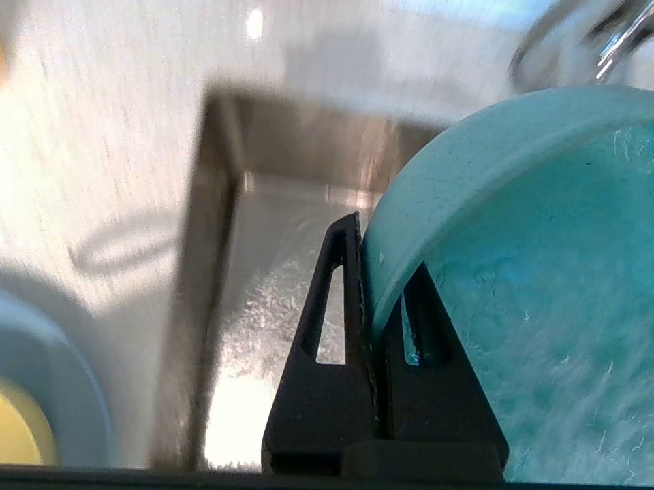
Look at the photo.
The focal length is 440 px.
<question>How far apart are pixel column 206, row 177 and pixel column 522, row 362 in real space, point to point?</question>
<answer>roughly 0.240m</answer>
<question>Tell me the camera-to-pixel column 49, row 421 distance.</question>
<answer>roughly 0.256m</answer>
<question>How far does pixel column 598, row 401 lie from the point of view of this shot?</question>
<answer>roughly 0.144m</answer>
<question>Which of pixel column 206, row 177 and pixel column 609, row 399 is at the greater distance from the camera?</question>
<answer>pixel column 206, row 177</answer>
